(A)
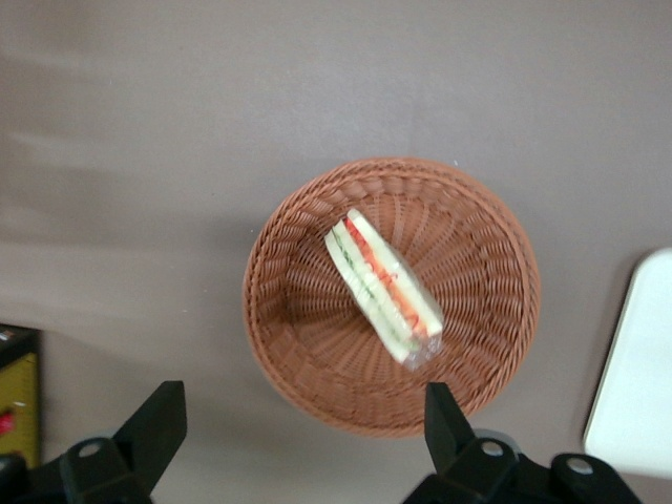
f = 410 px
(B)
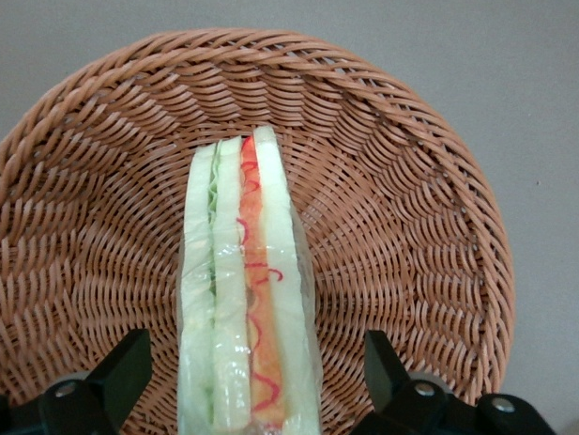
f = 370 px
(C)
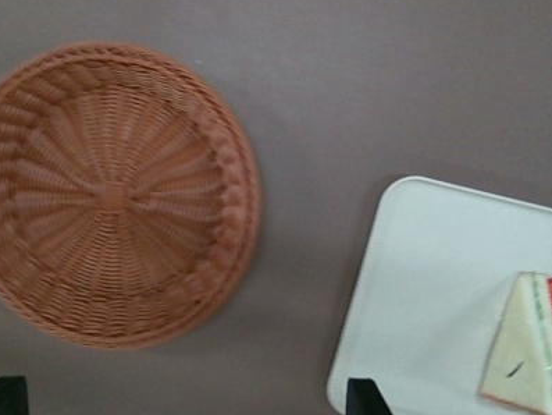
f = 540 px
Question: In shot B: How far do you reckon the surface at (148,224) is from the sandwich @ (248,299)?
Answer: Around 4.7 inches

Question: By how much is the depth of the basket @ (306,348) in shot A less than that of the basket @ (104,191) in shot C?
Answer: 3.1 inches

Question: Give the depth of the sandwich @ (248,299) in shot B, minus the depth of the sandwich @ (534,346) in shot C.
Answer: -15.5 inches

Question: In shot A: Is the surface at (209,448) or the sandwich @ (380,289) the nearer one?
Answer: The sandwich @ (380,289)

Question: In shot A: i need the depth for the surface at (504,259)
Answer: Around 15.9 inches

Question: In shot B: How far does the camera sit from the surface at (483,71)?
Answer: Around 9.1 inches

